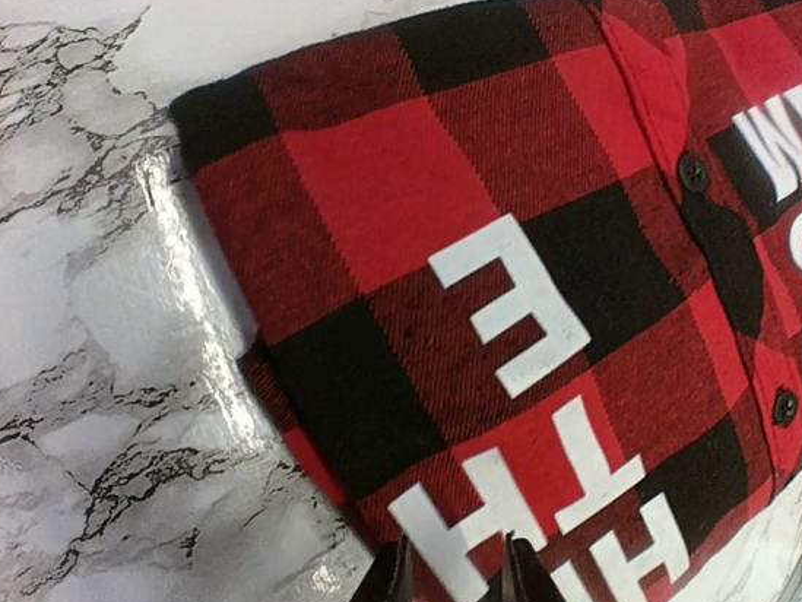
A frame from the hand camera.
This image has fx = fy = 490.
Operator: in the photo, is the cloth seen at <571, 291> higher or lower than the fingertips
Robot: Higher.
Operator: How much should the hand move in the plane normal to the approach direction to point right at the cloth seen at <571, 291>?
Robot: Right by 2.8 cm, up by 4.1 cm.
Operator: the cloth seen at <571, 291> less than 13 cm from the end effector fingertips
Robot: Yes.
